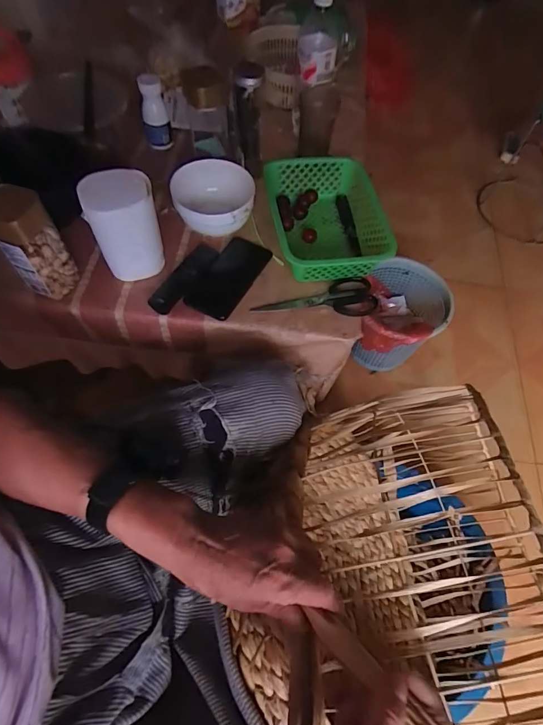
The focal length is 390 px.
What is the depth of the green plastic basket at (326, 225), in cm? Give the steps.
Edge pixels: (272, 221), (388, 221)
Real span ≈ 20.0 cm
Span in pixels = 388 − 272 = 116 px
Depth = focal length × real span ÷ span in pixels = 390 × 20.0 ÷ 116 = 67.2 cm
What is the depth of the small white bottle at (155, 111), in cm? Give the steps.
Edge pixels: (146, 73), (162, 150)
Real span ≈ 14.8 cm
Span in pixels = √((162 − 146)² + (150 − 73)²) = 79 px
Depth = focal length × real span ÷ span in pixels = 390 × 14.8 ÷ 79 = 73.1 cm
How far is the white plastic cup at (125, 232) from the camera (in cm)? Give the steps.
Edge pixels: (109, 170), (137, 281)
Real span ≈ 16.9 cm
Span in pixels = √((137 − 109)² + (281 − 170)²) = 114 px
Depth = focal length × real span ÷ span in pixels = 390 × 16.9 ÷ 114 = 57.8 cm
